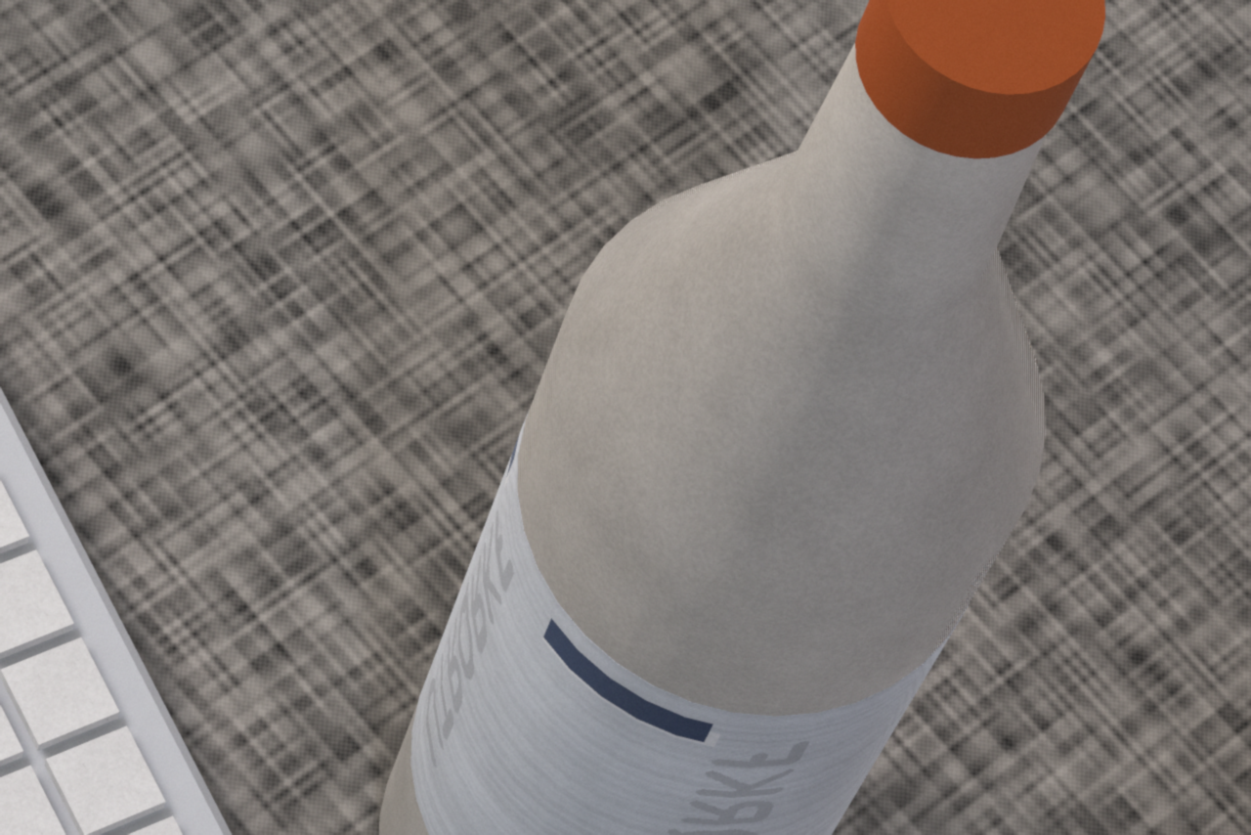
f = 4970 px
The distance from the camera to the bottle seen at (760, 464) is 72.2 cm.
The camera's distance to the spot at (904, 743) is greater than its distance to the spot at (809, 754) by 15.2 cm.
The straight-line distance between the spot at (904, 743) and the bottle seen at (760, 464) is 22.8 cm.
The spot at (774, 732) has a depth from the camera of 77.6 cm.
